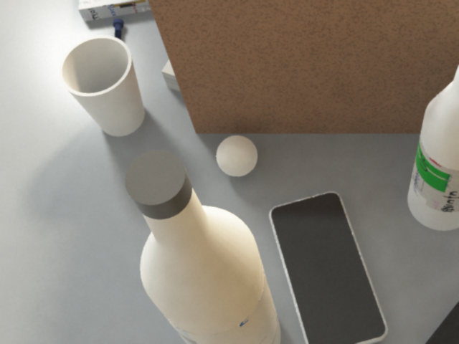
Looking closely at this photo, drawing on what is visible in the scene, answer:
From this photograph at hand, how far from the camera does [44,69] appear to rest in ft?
2.49

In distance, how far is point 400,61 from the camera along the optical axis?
21.88 inches

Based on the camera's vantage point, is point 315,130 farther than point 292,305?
Yes

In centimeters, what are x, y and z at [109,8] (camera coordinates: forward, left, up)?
(76.9, 13.9, 18.8)

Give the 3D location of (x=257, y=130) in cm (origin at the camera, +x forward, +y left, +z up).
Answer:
(67.2, -2.8, 4.2)

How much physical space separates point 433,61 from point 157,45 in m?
0.32

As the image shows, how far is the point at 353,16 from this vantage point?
1.679 feet

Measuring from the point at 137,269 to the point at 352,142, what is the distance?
24.2 centimetres

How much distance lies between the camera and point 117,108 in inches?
25.55

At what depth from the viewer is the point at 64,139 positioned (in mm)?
709

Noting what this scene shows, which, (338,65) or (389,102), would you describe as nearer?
(338,65)

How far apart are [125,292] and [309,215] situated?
184 mm

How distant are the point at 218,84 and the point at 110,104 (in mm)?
109

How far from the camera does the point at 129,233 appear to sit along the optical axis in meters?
0.65

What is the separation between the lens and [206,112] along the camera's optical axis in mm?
650

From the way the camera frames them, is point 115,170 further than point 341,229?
Yes

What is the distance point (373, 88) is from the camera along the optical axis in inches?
23.31
